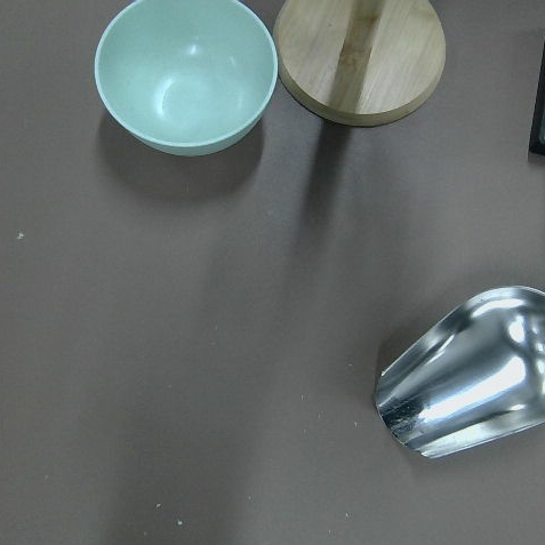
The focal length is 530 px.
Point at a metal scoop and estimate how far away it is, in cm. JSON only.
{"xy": [487, 371], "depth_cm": 38.0}
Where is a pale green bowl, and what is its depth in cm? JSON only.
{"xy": [185, 70], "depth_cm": 43.8}
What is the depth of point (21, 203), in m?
0.42
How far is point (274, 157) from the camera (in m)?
0.44
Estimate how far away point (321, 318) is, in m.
0.41
